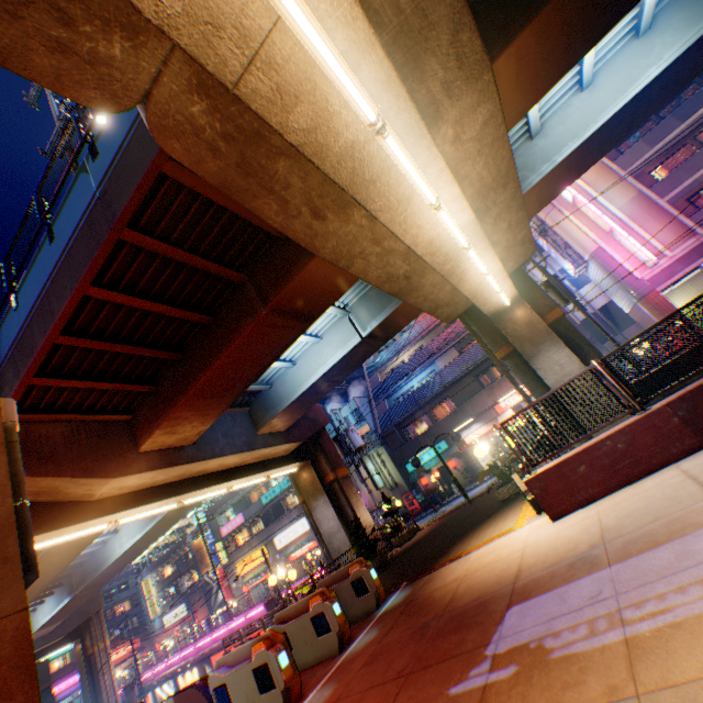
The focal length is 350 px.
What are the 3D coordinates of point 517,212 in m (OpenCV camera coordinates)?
(4.93, -4.12, 10.41)

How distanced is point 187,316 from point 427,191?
24.0 feet

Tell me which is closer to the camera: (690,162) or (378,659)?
(378,659)

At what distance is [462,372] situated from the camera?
94.0 ft

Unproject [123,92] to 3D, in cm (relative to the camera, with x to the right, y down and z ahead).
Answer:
(-287, -326, 443)

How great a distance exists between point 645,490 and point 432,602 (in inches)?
176

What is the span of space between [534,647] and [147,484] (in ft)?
43.0

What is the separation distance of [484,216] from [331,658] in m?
11.3

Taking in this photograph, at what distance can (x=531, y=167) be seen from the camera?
1139cm

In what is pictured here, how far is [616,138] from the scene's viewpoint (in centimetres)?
1161

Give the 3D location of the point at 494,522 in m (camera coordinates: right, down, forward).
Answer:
(4.22, 5.03, 10.35)

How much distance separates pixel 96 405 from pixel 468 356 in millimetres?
25182

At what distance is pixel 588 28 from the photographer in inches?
287

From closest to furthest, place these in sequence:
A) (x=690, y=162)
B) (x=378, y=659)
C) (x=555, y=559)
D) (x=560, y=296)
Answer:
(x=555, y=559) < (x=378, y=659) < (x=560, y=296) < (x=690, y=162)

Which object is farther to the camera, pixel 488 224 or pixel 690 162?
pixel 690 162

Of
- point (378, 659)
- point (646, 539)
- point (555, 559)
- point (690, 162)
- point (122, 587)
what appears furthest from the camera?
point (122, 587)

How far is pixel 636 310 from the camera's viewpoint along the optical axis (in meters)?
25.3

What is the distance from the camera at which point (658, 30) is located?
9945mm

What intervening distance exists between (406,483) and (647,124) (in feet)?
112

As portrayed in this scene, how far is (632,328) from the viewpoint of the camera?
91.0 ft

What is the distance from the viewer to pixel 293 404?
53.2 feet

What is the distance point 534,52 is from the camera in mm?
7098

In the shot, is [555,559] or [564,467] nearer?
[555,559]
